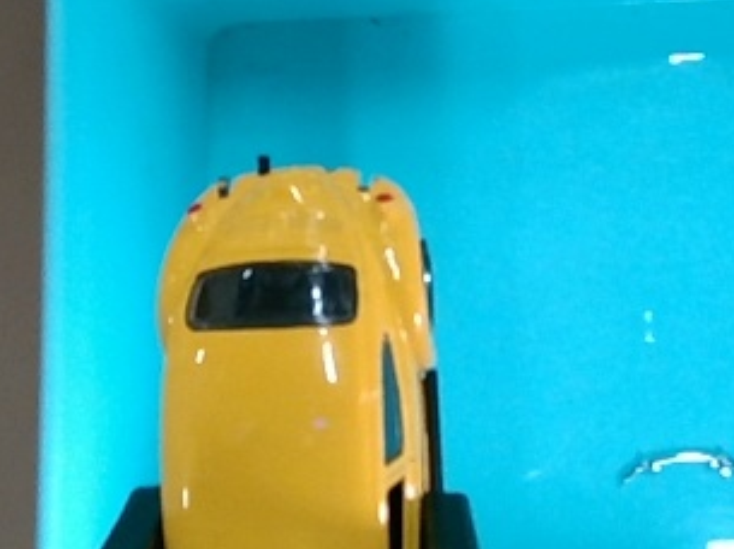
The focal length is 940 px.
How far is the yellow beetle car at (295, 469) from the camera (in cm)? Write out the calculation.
True size ≈ 4.3 cm
Endpoints: (162, 471), (431, 467)
Apparent size = √((431 − 162)² + (471 − 467)²) = 269 px
Distance = focal length × true size / apparent size = 940 × 4.3 / 269 = 15.0 cm
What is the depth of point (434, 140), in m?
0.321
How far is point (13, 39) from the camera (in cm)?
35.1
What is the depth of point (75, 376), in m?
0.230
